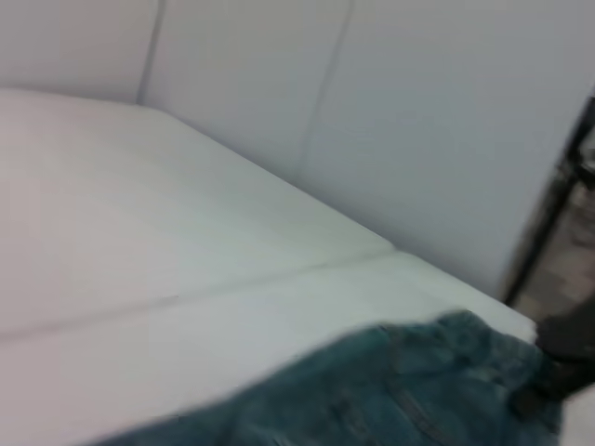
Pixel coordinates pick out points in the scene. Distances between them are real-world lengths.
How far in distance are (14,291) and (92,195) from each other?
235 mm

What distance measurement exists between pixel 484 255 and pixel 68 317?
2.034ft

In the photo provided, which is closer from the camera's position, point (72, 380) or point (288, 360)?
point (72, 380)

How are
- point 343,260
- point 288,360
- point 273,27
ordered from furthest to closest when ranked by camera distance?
point 273,27
point 343,260
point 288,360

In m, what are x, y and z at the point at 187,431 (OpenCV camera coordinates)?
(-0.062, 0.122, 0.340)

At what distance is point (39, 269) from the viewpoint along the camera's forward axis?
1.538 ft

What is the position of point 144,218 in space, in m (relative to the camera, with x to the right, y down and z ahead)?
(-0.166, -0.009, 0.641)

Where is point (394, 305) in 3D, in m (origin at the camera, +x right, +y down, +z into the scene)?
(0.120, 0.092, 0.659)

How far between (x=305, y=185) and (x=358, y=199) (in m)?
0.108

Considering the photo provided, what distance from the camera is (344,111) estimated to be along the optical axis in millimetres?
957

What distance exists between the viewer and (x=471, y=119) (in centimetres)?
84.3

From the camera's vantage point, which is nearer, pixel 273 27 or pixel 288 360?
pixel 288 360

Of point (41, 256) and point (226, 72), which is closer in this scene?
point (41, 256)

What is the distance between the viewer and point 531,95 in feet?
2.625

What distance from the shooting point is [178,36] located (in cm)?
111.1

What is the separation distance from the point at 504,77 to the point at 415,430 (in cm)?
58.4

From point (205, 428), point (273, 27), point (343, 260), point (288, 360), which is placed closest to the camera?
point (205, 428)

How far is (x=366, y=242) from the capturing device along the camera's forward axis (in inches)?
33.28

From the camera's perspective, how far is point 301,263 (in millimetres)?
680

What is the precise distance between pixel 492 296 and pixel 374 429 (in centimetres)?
51.7

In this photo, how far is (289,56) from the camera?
39.60 inches

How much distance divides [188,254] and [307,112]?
48.3 cm

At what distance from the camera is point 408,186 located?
901 millimetres
